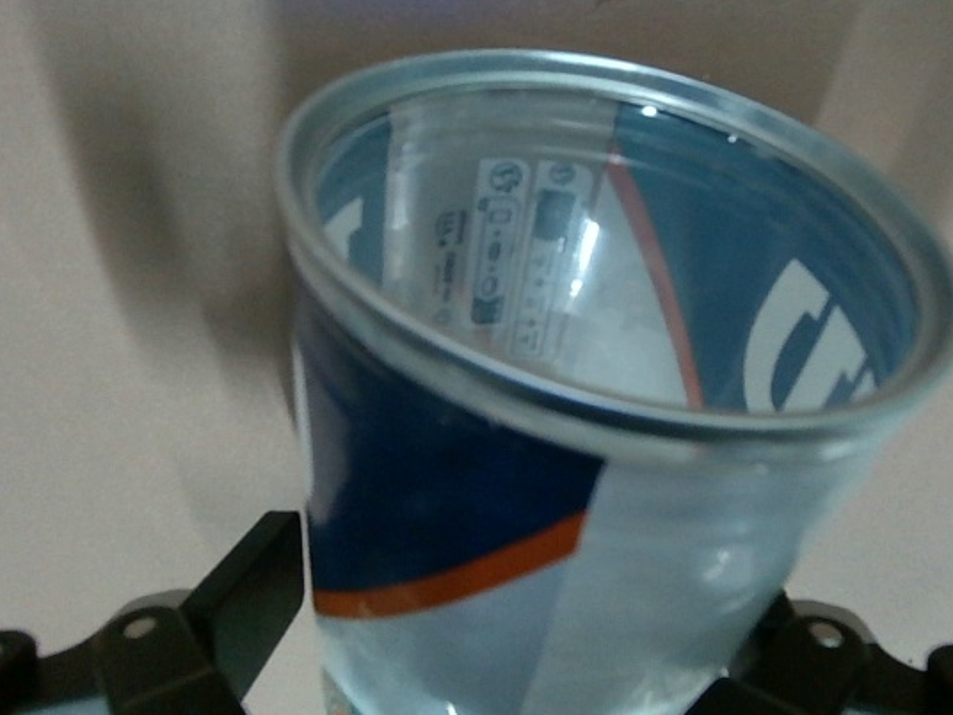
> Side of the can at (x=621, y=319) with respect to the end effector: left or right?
Right!
